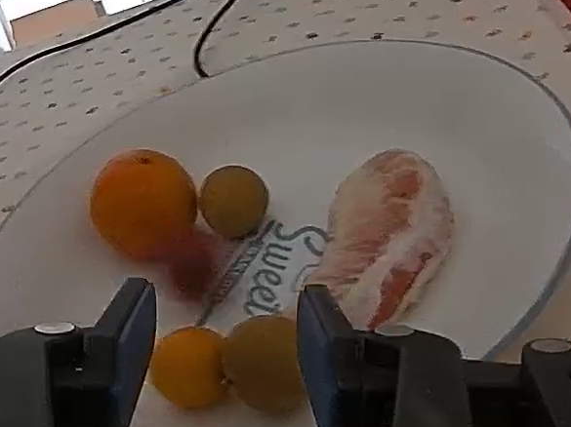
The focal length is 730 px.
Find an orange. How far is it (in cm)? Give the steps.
Location: (144, 194)
Opposite edges: (105, 164), (179, 239)
Apparent size = √((179 − 105)² + (239 − 164)²) = 105 px
Real size ≈ 4.0 cm
Distance from the camera = focal length × real size / apparent size = 730 × 4.0 / 105 = 27.8 cm
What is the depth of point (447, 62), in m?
0.27
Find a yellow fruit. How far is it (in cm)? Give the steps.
Location: (231, 194)
Opposite edges: (233, 166), (233, 239)
Apparent size = 239 − 166 = 73 px
Real size ≈ 2.7 cm
Distance from the camera = focal length × real size / apparent size = 730 × 2.7 / 73 = 27.0 cm
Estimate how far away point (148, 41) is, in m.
0.51
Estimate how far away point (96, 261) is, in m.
0.27
